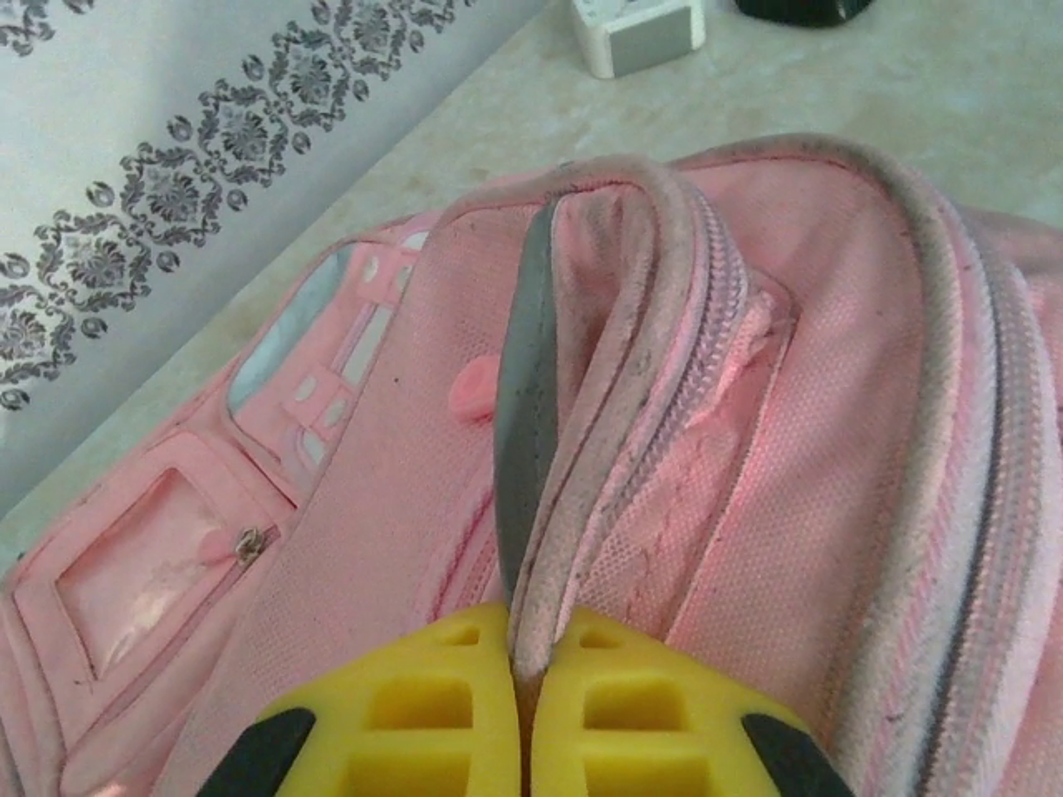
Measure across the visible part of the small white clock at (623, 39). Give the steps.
Physical span: about 8.9 cm
Endpoints: (578, 39), (705, 39)
Apparent span = 705 - 578 = 127 px
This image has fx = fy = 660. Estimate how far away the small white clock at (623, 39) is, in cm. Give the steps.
Distance = focal length * physical span / apparent span = 660 * 8.9 / 127 = 46.3 cm
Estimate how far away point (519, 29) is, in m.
0.540
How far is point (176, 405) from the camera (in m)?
0.405
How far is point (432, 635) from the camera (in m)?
0.081
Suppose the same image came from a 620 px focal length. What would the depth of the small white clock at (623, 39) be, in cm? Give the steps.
Distance = focal length * physical span / apparent span = 620 * 8.9 / 127 = 43.4 cm
